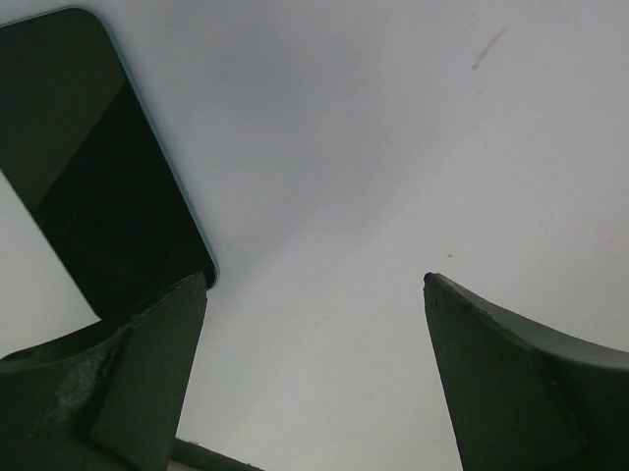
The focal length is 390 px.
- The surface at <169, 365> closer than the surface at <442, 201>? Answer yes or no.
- yes
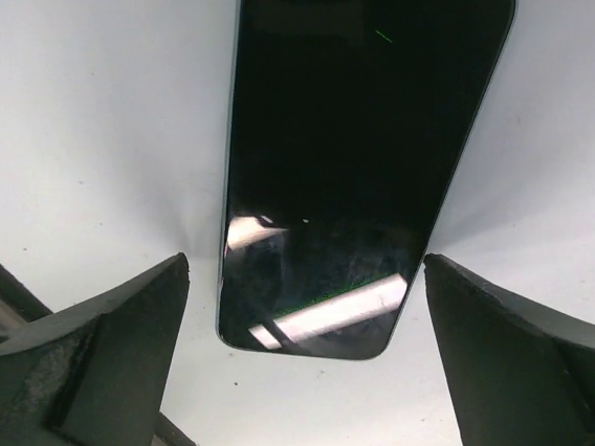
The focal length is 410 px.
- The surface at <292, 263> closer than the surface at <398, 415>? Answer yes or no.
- yes
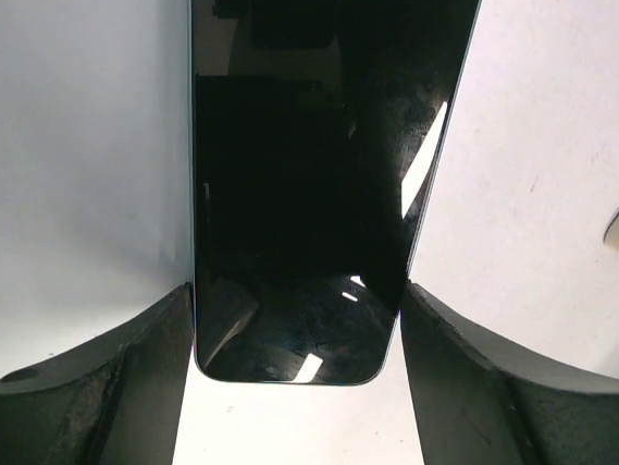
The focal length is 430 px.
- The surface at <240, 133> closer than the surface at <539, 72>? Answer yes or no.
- yes
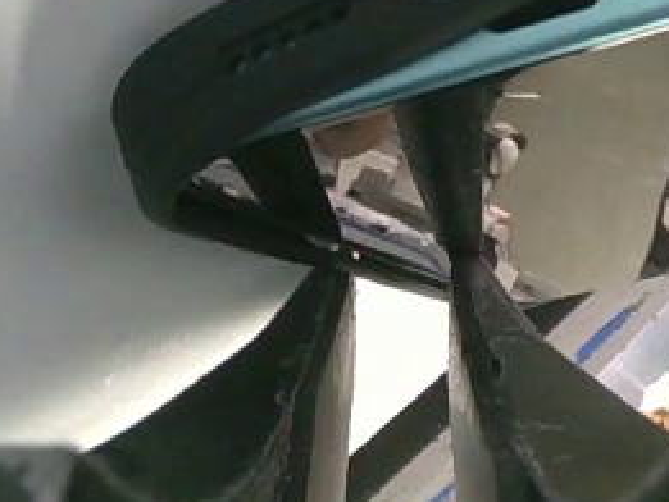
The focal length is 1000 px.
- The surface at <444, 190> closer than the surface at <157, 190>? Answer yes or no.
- no
